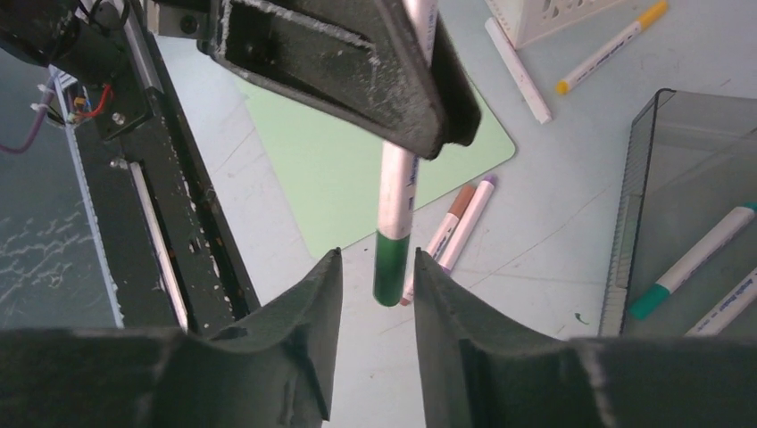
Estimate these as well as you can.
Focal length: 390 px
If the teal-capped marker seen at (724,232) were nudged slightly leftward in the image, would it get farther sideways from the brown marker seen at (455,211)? no
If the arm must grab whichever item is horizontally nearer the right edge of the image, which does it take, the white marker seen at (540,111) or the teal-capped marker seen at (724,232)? the teal-capped marker
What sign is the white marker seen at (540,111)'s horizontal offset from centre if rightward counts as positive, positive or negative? positive
